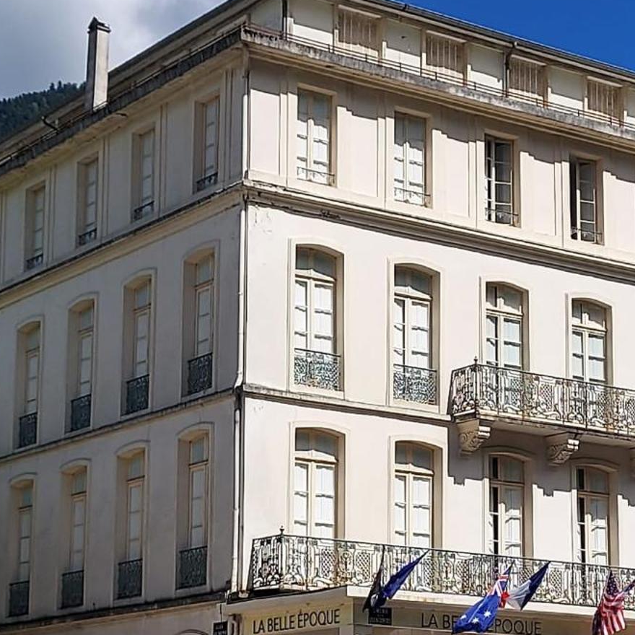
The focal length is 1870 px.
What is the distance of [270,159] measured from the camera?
32576 millimetres

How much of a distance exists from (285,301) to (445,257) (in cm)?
360

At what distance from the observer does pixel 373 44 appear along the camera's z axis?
114 ft

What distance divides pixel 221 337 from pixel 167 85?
5350 millimetres

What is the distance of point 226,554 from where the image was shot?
101 feet

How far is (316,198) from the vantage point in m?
32.6

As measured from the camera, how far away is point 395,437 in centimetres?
3249

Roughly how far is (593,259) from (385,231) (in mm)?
4747

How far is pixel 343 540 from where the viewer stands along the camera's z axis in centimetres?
3118

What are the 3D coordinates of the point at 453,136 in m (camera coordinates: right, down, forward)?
(2.53, -3.36, 34.87)

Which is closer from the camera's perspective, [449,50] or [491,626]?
[491,626]

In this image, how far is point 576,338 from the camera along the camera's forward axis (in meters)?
35.5

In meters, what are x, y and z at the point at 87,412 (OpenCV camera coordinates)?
(-4.42, 1.83, 35.95)

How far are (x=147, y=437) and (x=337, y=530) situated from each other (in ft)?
13.8

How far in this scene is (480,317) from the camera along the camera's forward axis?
1348 inches

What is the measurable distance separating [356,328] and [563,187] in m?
5.91

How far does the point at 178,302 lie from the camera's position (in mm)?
33443

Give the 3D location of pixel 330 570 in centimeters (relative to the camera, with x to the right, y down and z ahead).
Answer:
(21, 418, 3076)

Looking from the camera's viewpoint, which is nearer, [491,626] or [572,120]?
[491,626]

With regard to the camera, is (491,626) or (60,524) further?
(60,524)

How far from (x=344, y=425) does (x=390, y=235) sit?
12.2ft
